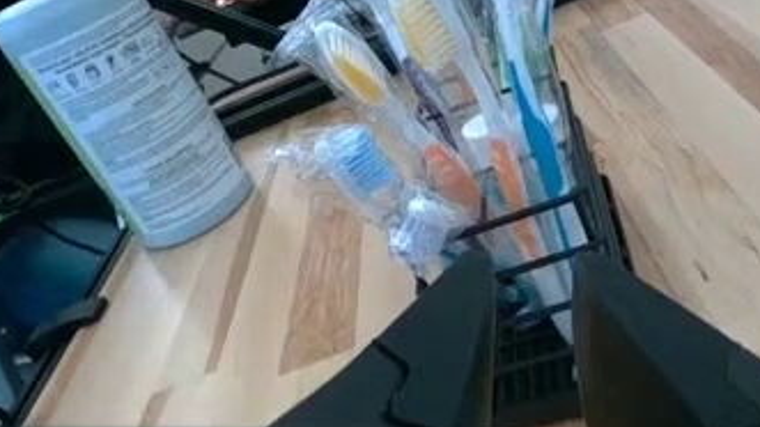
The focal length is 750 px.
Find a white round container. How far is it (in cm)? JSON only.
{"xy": [81, 37], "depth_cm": 53.2}
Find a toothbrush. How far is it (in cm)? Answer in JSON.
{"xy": [347, 56], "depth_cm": 23.0}
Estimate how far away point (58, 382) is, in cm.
49.6
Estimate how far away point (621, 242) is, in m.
0.387
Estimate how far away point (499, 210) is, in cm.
24.9
